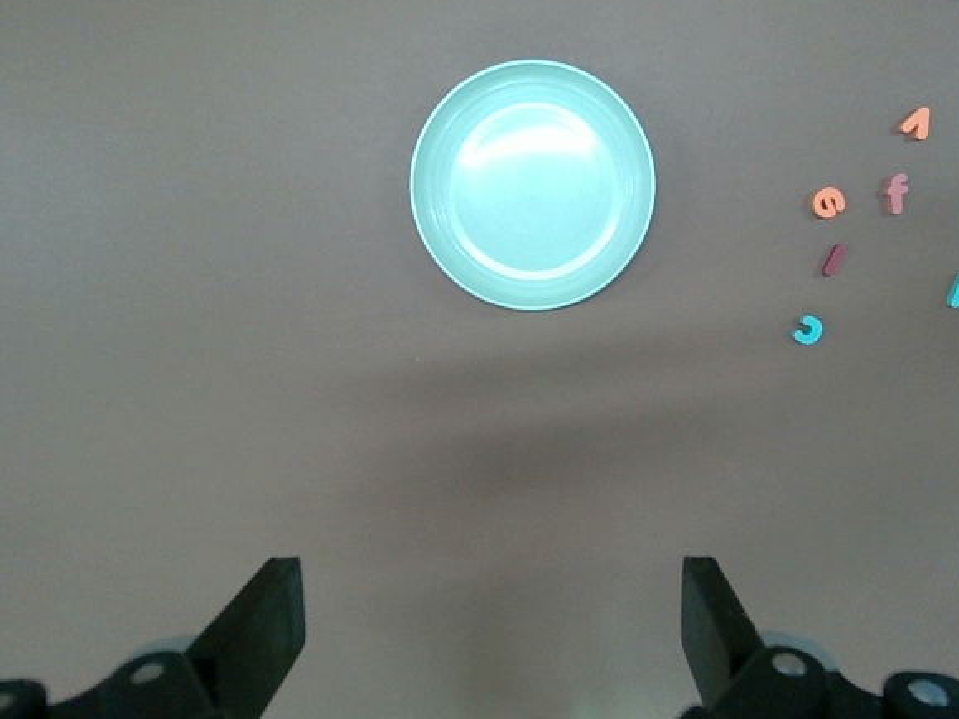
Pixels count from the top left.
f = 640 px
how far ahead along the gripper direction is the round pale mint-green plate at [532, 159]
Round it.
0.38 metres or so.
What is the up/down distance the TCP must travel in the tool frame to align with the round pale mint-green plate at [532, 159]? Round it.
Target offset 0.17 metres up.
